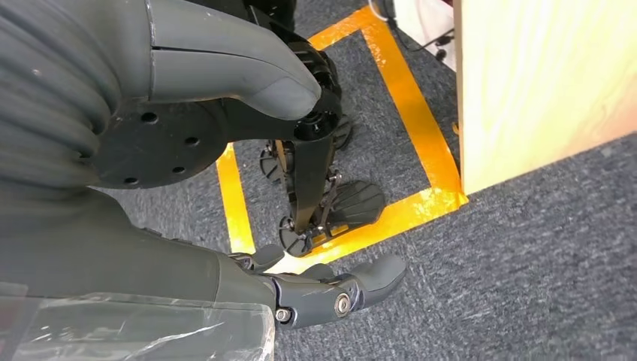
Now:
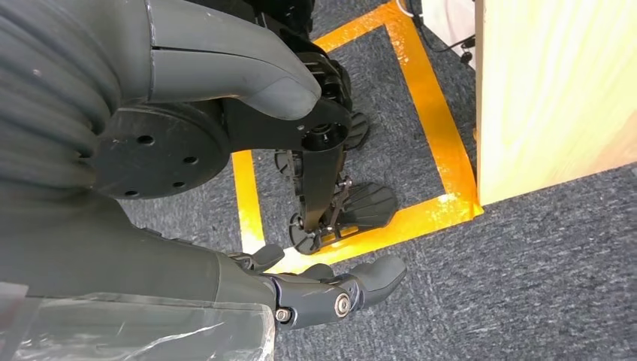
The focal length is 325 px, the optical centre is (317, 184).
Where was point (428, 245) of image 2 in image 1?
[418, 238]
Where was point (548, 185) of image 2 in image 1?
[527, 171]
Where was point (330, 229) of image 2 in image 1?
[320, 228]
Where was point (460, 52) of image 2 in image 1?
[434, 50]
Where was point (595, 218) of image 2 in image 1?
[572, 198]
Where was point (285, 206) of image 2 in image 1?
[273, 211]
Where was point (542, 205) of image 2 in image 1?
[523, 190]
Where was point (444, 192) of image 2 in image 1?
[429, 185]
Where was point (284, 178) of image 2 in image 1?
[271, 183]
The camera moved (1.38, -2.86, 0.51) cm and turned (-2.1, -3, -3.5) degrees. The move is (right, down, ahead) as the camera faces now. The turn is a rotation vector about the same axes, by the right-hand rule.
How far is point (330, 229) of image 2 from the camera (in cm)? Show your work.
Match in image 1: (320, 228)
Lens distortion: small
Without the rotation = (320, 228) rotated by (2.1, 3, 3.5) degrees = (335, 217)
Parallax in y = 217 - 229 = -12 px
Pixels from centre = 217 - 184 = 33 px
Depth = (focal length * move down - pixels from centre * move ahead) / parallax = (325 * (-2.86) - 33 * 0.51) / (-12) = (-929.5 - 16.83) / (-12) = -946.33 / (-12) = 78.9 cm
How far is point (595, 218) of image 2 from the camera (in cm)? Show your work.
Match in image 1: (572, 198)
Lens distortion: small
Without the rotation = (572, 198) rotated by (2.1, 3, 3.5) degrees = (599, 203)
Parallax in y = 203 - 218 = -15 px
Pixels from centre = 203 - 184 = 19 px
Depth = (focal length * move down - pixels from centre * move ahead) / parallax = (325 * (-2.86) - 19 * 0.51) / (-15) = (-929.5 - 9.69) / (-15) = -939.19 / (-15) = 62.6 cm
